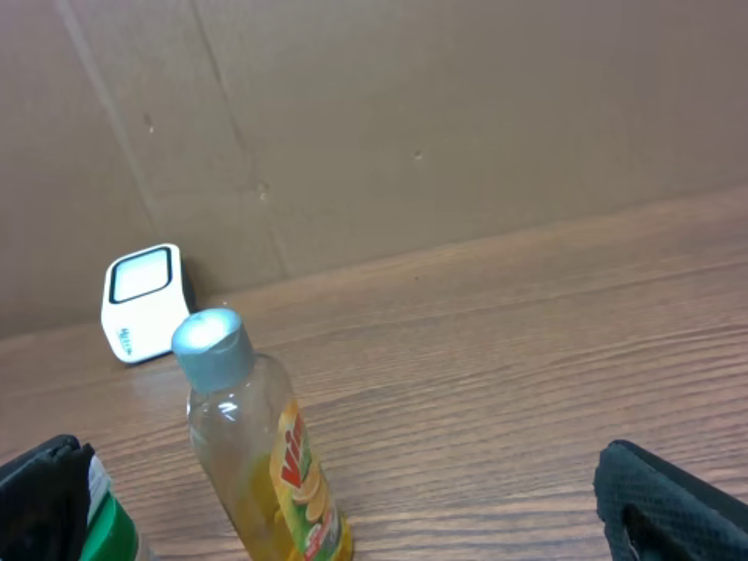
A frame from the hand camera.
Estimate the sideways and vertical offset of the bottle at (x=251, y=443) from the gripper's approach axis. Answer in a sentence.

It's 46 millimeters left and 86 millimeters down in the gripper's frame.

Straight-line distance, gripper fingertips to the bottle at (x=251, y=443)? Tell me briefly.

About 138 millimeters straight-line.

